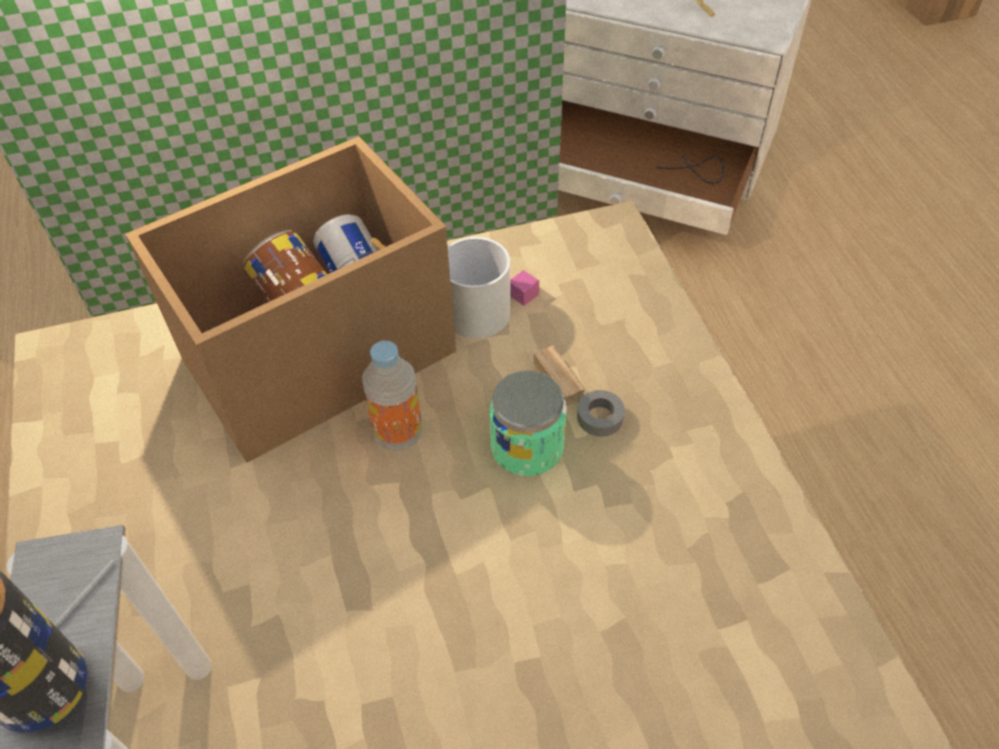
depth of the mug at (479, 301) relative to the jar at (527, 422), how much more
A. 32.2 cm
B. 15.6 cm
B
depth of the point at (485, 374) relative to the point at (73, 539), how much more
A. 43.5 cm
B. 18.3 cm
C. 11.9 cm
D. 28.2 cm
A
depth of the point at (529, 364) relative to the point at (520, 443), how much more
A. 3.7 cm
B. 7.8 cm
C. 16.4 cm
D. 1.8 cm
C
